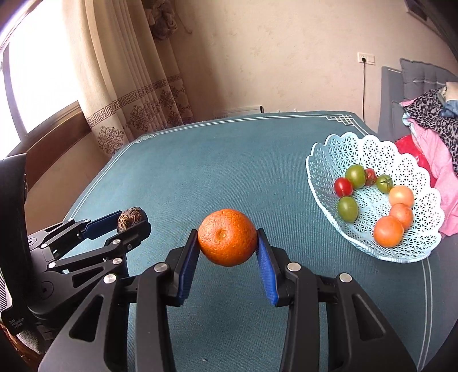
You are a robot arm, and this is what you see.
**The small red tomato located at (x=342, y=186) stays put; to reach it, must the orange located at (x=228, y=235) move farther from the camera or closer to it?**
farther

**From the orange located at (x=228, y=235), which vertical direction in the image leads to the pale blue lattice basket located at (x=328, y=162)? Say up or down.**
up

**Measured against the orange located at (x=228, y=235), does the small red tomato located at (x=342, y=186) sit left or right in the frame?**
right

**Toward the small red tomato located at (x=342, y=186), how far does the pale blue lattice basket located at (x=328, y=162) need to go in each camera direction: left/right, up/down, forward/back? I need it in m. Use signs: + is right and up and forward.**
+0.005, -0.035, -0.028

